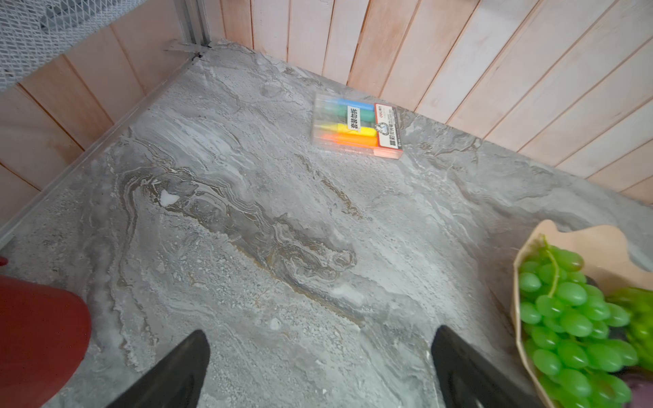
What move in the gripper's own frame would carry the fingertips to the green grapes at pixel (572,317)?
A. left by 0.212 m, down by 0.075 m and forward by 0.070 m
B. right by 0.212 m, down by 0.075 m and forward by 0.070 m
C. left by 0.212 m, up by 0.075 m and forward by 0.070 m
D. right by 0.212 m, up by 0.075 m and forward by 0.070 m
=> B
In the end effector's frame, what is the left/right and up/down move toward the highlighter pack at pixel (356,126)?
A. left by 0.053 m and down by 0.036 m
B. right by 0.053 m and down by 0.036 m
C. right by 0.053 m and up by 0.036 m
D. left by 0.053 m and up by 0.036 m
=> C
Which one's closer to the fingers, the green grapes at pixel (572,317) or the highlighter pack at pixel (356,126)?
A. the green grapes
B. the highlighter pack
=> A
